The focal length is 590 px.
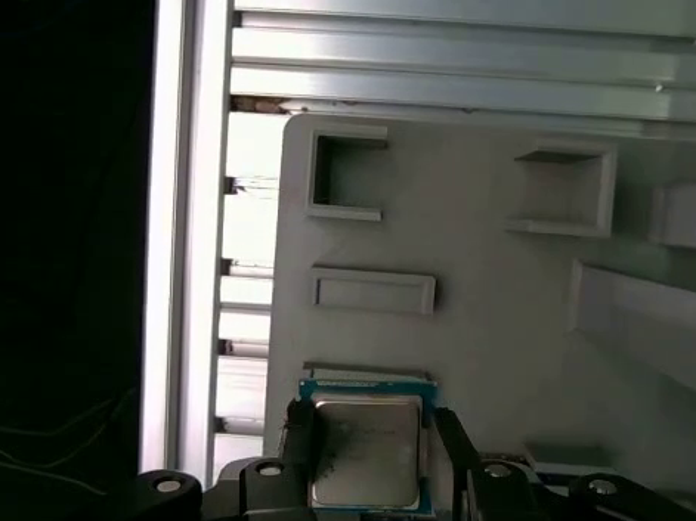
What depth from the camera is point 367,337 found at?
28.1 cm

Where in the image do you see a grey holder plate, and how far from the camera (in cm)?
(497, 263), 27.7 cm

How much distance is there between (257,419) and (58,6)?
109.1cm

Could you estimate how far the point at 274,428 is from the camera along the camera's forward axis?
0.290 meters

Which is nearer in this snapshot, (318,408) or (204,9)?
(318,408)

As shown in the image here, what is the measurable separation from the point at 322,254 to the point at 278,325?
40mm

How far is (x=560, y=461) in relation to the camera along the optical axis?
0.268 m

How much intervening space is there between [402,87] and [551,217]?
94 mm

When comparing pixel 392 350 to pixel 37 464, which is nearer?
pixel 392 350

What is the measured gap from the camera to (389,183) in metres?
0.275

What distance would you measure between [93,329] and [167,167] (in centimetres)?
98.2

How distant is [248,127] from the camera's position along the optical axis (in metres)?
0.280

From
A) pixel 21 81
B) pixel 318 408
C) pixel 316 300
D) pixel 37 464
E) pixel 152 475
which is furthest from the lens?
pixel 37 464

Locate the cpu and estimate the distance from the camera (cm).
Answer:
(362, 452), 16.0 cm

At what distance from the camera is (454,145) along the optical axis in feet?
0.893

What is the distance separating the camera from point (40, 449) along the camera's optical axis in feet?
3.877

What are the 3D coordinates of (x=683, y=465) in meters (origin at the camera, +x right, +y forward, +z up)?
(0.163, 0.285, -0.100)

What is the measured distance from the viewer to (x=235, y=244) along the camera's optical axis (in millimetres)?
286

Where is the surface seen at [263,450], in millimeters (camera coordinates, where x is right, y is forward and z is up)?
(-42, 293, -95)
